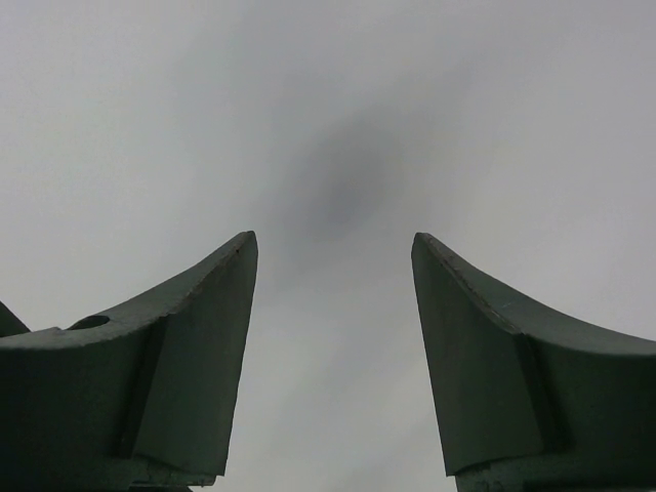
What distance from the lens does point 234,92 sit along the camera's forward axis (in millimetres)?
276

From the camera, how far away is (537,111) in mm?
288

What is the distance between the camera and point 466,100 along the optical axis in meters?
0.283

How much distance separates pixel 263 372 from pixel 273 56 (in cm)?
22.4

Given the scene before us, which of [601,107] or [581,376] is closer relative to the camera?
[581,376]

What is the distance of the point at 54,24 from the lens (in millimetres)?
261

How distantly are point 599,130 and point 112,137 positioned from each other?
1.168 feet

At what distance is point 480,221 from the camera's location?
0.936ft

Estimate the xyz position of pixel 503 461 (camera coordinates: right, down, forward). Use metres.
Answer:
(0.035, 0.040, 0.080)

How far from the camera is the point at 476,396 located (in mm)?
88

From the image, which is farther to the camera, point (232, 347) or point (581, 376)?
point (232, 347)

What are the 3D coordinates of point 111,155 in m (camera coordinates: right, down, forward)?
(-0.149, -0.074, 0.267)

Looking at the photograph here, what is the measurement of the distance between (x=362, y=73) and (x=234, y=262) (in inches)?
8.34

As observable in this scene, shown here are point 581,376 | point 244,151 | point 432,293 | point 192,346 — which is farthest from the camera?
point 244,151

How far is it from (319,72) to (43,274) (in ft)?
0.766

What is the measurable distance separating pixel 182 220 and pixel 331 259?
0.107 meters

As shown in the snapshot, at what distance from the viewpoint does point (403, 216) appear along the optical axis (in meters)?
0.284

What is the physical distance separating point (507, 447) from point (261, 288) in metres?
0.222

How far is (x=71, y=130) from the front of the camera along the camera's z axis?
264mm

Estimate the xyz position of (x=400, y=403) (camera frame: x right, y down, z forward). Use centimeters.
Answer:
(5.2, 10.3, 29.3)

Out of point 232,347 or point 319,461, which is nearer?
point 232,347

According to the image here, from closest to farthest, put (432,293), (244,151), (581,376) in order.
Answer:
(581,376), (432,293), (244,151)

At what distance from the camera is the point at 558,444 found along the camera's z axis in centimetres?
6.0
